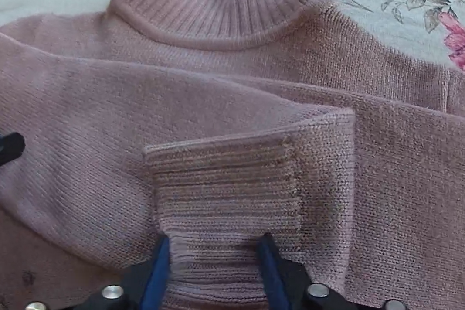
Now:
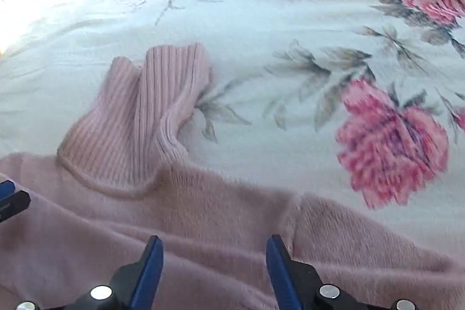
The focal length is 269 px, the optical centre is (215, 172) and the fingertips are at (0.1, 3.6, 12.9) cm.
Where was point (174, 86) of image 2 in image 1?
out of view
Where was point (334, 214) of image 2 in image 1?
out of view
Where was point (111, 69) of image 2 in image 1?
out of view
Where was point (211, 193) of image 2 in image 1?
[362, 48]
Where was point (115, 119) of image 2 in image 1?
out of view
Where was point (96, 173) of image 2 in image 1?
[170, 26]
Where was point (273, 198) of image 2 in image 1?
[420, 67]
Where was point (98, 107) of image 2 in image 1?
out of view
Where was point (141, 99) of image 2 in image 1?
out of view
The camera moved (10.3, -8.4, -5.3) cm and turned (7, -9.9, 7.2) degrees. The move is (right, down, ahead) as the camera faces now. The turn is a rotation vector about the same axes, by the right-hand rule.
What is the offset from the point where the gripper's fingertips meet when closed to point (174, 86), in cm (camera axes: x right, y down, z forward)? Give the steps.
In image 1: out of view, so can't triangulate
Estimated depth ≈ 23.9 cm
Right of the camera ≈ -3.8 cm
Down from the camera ≈ -8.0 cm
From the fingertips = (right, down, depth) - fingertips = (-3.8, -8.0, 23.9) - (0.1, 3.6, 12.9) = (-3.9, -11.6, 11.0) cm
Would closing now pinch that exact spot? no
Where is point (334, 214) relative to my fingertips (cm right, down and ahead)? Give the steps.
In image 1: out of view, so can't triangulate
Estimated depth ≈ 13.3 cm
Right of the camera ≈ 6.4 cm
Down from the camera ≈ 2.2 cm
From the fingertips = (right, down, depth) - fingertips = (6.4, 2.2, 13.3) - (0.1, 3.6, 12.9) = (6.3, -1.4, 0.4) cm
Would closing now pinch that exact spot? no
